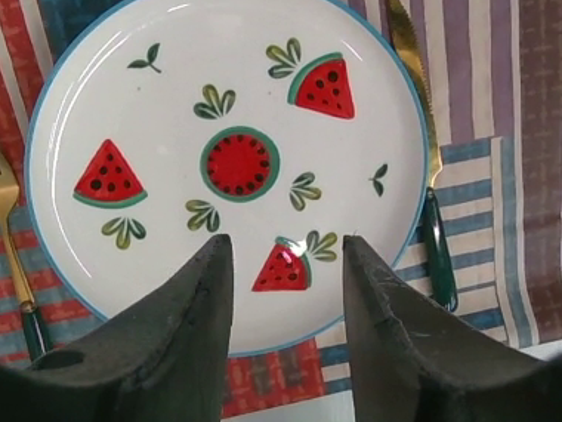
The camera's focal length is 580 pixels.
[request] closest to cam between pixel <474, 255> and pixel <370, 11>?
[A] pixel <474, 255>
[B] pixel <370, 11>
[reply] B
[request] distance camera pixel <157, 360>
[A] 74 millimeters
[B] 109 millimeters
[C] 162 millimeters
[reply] A
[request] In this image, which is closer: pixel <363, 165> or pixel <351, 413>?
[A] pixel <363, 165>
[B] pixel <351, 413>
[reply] A
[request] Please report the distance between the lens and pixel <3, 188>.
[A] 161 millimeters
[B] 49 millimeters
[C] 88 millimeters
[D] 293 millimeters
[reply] D
